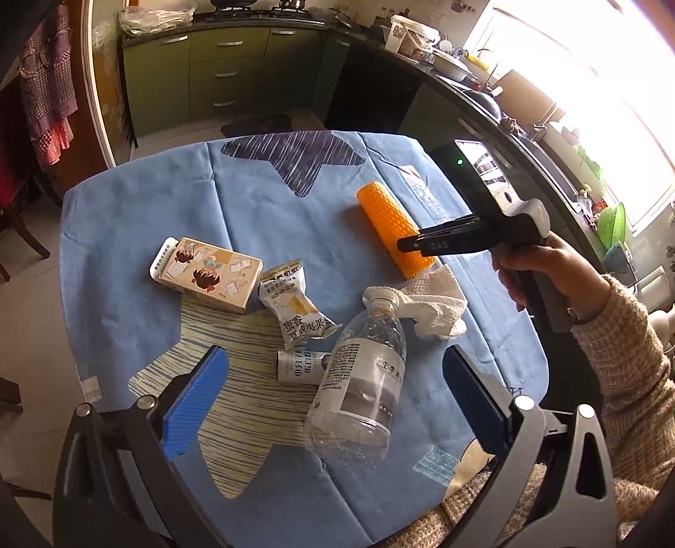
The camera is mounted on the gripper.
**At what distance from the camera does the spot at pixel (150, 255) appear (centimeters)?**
24.1 centimeters

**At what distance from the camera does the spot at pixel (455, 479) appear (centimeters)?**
20.8 centimeters

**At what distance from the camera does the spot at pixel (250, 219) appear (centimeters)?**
29.9 centimeters

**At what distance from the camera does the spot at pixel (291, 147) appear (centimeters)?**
35.9 centimeters

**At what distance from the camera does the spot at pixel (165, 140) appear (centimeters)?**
126.6 centimeters

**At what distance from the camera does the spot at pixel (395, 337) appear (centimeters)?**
21.2 centimeters

